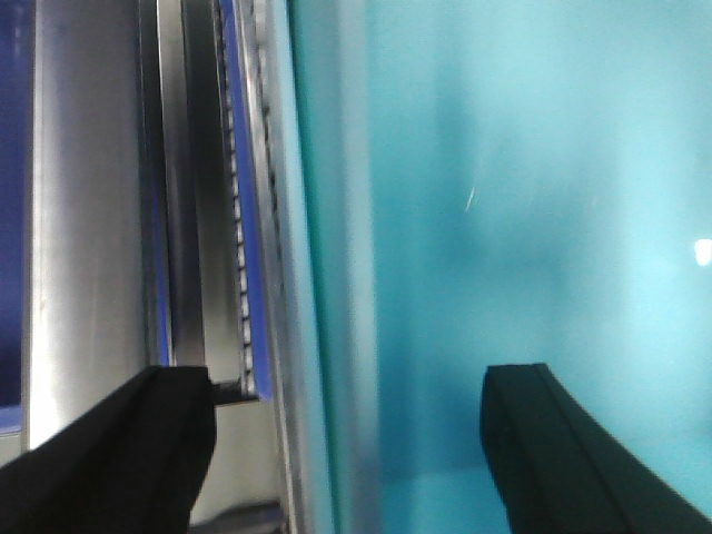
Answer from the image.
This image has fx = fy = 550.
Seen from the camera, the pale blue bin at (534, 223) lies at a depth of 20.7cm.
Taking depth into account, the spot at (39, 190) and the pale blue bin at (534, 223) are 17.7cm apart.
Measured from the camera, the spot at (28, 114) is 19.8cm away.
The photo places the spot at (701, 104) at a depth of 21.2cm.
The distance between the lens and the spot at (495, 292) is 20.7cm.
